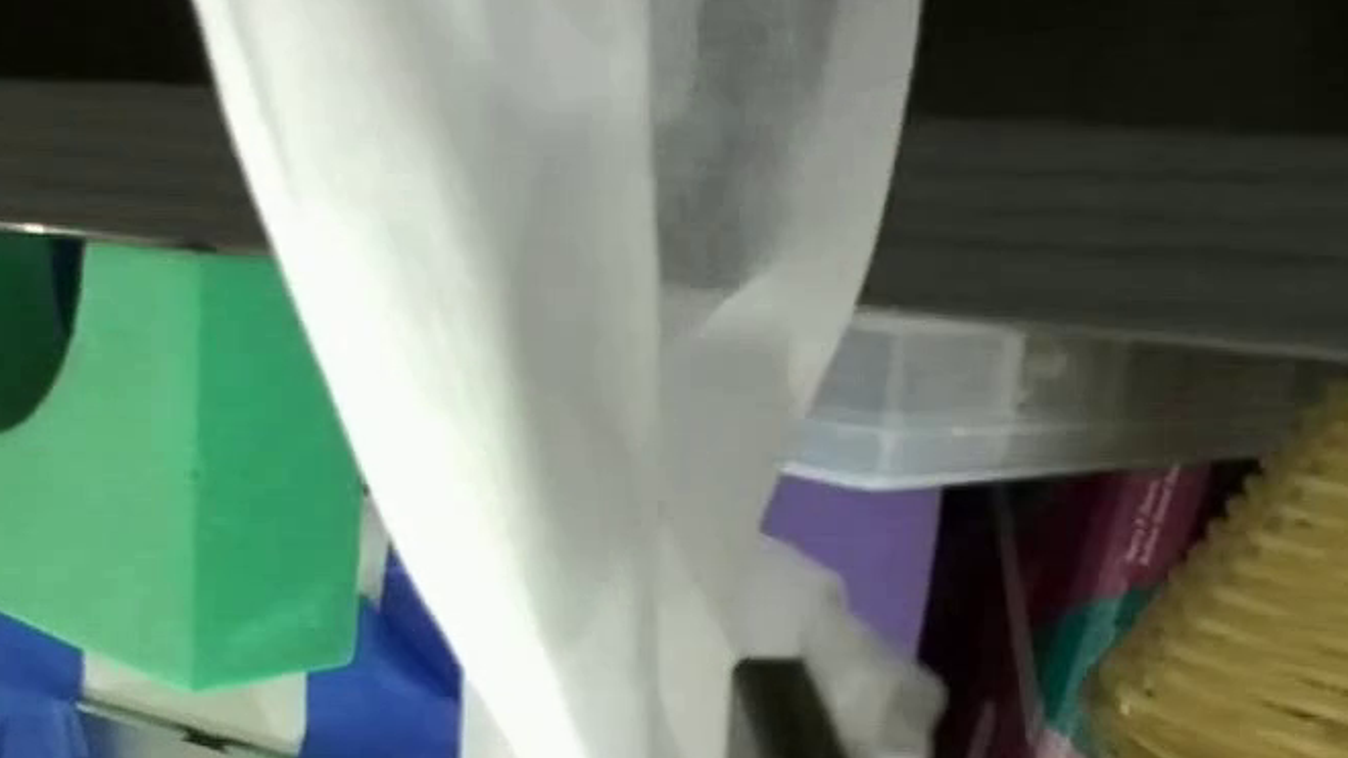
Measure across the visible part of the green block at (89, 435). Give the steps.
Real span ≈ 7.3 cm
Endpoints: (71, 639), (107, 247)
Span in the image = √((107 − 71)² + (639 − 247)²) = 394 px
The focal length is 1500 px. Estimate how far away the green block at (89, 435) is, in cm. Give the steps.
Depth = focal length × real span ÷ span in the image = 1500 × 7.3 ÷ 394 = 27.8 cm
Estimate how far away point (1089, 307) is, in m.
0.185
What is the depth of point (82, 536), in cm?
27.4
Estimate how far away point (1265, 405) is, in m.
0.283
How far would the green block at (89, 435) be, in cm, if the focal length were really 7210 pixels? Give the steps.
Depth = focal length × real span ÷ span in the image = 7210 × 7.3 ÷ 394 = 133.6 cm
